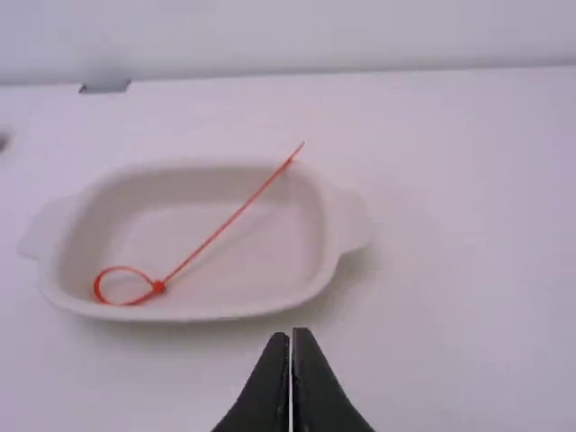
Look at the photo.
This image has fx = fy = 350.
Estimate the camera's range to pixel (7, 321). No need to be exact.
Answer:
24 centimetres
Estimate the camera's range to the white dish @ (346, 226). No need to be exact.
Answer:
25 centimetres
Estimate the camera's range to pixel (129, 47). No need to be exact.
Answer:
49 centimetres
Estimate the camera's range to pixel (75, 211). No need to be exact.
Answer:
26 centimetres
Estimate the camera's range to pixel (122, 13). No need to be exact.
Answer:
46 centimetres
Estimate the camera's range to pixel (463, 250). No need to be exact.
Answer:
28 centimetres
